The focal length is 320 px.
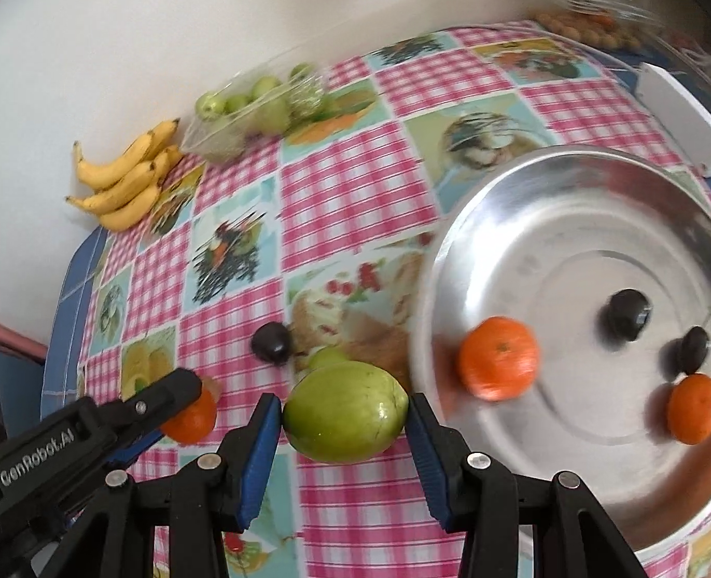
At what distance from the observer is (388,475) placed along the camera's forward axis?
0.510 feet

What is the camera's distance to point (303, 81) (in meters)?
0.271

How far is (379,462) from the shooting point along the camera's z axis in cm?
16.1

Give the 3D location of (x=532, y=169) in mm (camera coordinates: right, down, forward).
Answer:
(108, -75, 164)

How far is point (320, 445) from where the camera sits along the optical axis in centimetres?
10.0

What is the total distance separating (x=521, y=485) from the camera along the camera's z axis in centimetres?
6.5

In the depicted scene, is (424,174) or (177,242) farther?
(177,242)

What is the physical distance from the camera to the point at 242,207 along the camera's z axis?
29.9cm

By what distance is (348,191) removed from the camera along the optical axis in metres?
0.251

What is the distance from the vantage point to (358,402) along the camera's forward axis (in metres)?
0.100

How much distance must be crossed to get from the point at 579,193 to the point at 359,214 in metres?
0.161

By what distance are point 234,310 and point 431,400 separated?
0.179 meters

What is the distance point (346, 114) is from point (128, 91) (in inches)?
14.12

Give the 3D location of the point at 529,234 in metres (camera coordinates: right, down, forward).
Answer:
(0.109, -0.036, 0.177)

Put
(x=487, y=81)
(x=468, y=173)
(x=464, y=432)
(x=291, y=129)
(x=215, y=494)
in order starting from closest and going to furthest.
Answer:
(x=215, y=494) → (x=464, y=432) → (x=468, y=173) → (x=487, y=81) → (x=291, y=129)

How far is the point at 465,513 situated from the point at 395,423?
47mm

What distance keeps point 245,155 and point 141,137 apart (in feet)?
0.669

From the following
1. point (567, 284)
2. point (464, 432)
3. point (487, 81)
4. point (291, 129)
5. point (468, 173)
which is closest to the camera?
point (464, 432)

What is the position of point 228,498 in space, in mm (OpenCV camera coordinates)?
(-30, 50, 60)

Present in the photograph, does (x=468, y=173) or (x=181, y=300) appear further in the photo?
(x=181, y=300)

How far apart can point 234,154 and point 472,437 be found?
36.4 cm

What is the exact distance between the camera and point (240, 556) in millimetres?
157

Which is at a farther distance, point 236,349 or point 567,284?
point 236,349
